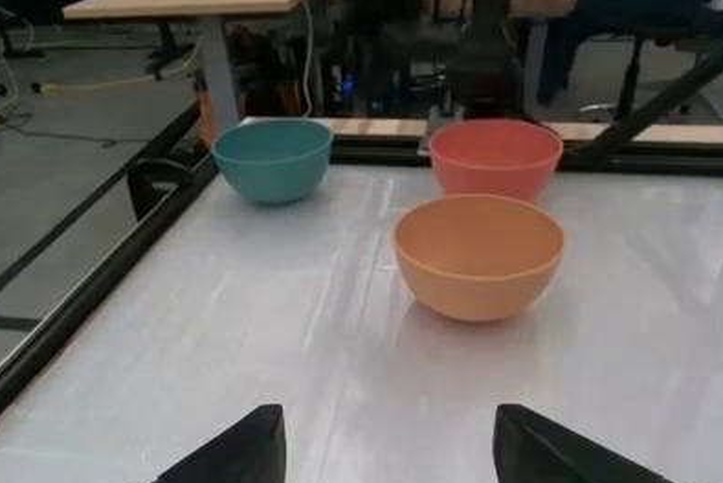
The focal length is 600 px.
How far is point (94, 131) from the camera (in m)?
3.250
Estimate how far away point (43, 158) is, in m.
2.999
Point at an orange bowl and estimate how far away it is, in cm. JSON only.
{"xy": [478, 241], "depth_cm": 58.1}
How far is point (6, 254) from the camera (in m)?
2.274
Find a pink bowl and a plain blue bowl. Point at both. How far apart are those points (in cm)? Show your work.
Pink bowl: at (478, 144), depth ≈ 71.7 cm
Plain blue bowl: at (278, 142), depth ≈ 79.0 cm
Offset across the image ≈ 25.0 cm
Depth offset = 79.0 − 71.7 = 7.3 cm
Total distance = √(offset across the image² + depth offset²) = √(25.0² + 7.3²) = 26.0 cm
